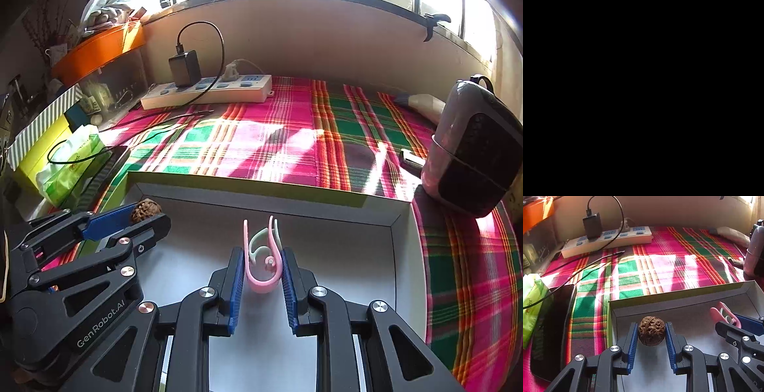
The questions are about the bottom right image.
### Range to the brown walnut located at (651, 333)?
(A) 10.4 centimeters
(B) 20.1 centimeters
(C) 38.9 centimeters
(A)

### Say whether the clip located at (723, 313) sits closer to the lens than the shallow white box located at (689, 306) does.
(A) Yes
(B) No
(A)

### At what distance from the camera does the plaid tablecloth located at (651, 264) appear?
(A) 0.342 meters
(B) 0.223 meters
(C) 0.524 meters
(B)

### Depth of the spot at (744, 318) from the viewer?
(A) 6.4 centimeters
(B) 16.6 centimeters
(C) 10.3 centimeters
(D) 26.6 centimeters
(C)

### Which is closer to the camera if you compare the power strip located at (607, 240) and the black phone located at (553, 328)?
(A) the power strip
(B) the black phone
(B)

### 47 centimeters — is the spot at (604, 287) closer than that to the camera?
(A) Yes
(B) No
(A)

